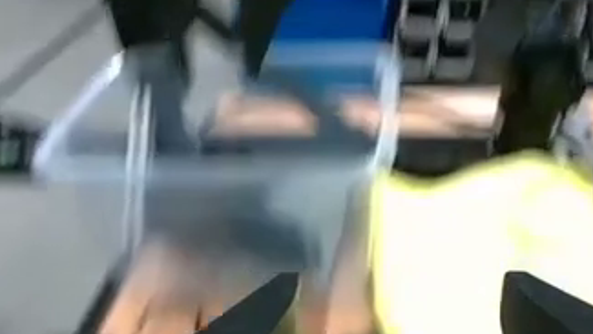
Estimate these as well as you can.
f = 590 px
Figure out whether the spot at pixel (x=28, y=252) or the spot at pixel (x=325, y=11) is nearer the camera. spot at pixel (x=28, y=252)
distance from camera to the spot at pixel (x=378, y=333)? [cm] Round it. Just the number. 45
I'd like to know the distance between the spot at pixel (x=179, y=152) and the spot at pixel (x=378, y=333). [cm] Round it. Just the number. 28
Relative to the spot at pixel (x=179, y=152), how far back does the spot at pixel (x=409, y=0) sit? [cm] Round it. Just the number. 157
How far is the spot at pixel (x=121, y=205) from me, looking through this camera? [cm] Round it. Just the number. 44
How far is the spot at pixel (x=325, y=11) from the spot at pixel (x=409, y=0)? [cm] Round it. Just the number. 34
